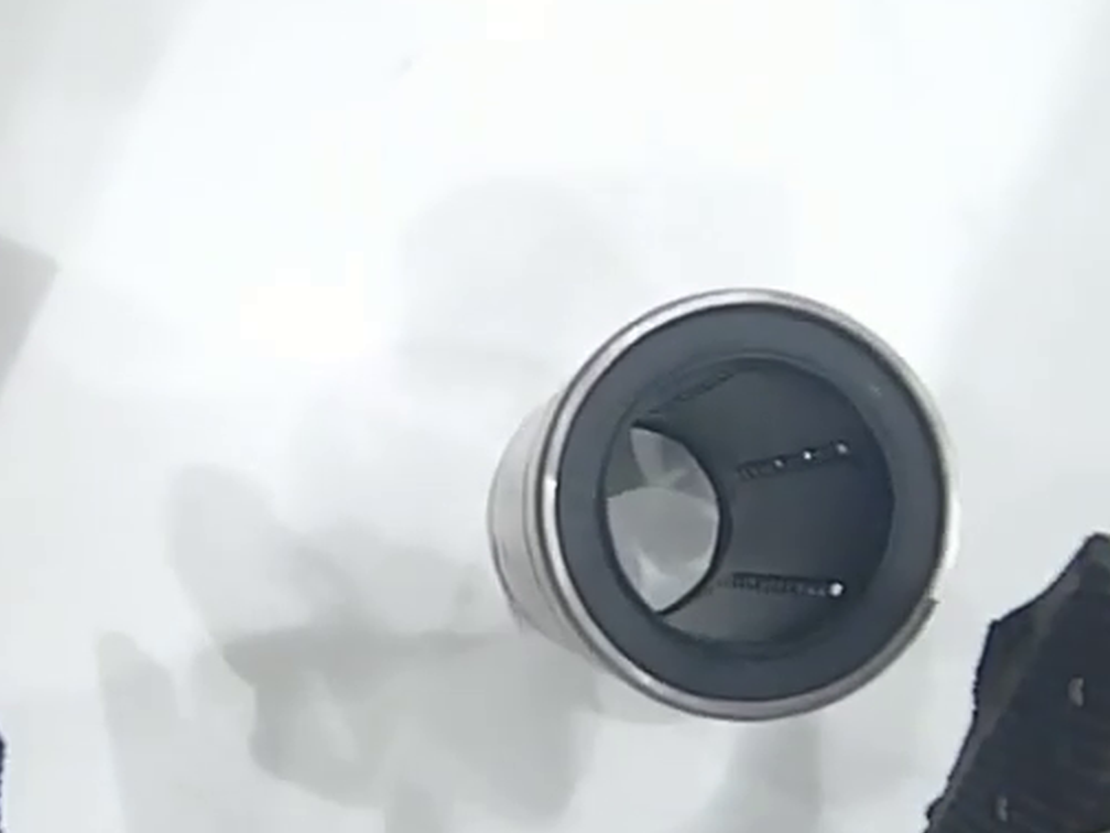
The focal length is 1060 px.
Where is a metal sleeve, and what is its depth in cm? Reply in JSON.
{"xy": [736, 510], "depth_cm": 17.9}
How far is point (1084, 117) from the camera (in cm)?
19.8
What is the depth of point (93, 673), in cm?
18.6
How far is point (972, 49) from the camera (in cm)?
19.7
